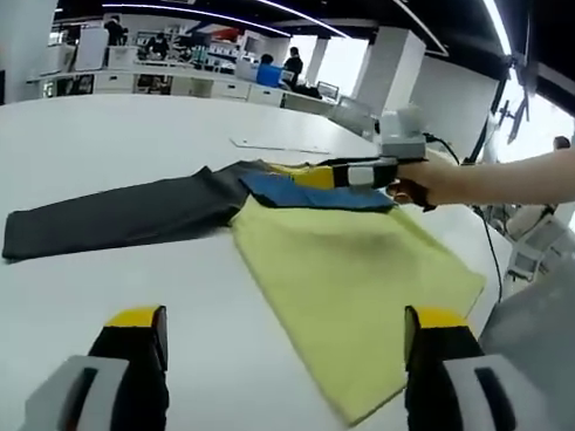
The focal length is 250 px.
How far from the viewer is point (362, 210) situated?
17.06 inches

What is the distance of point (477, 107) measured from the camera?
3.409m

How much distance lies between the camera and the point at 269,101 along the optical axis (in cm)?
247.5

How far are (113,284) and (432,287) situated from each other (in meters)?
0.383

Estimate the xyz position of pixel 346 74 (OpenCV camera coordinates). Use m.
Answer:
(1.438, -3.396, 5.166)

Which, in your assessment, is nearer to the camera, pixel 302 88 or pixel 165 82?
pixel 302 88

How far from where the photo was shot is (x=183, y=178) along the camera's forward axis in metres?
0.353

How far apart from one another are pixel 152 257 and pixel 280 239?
0.491ft

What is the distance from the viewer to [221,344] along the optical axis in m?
0.168

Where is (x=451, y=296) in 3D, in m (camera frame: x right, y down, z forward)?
(0.237, 0.120, 0.287)

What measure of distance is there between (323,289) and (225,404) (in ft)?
0.505

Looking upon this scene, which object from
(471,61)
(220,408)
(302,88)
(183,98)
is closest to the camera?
(220,408)

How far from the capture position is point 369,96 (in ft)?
13.615

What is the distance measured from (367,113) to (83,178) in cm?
314.4

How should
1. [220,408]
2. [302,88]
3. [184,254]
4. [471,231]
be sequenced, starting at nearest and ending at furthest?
[220,408]
[184,254]
[471,231]
[302,88]

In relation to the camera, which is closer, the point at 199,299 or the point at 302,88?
the point at 199,299

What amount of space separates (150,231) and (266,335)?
0.165m

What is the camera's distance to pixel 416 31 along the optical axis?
321.6 centimetres

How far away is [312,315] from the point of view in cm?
21.7

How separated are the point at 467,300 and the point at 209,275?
0.363 m

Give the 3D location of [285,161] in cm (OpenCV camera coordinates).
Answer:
(-0.5, -12.2, 54.4)

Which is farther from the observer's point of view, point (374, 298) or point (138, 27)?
point (138, 27)

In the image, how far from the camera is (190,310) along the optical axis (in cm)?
18.5
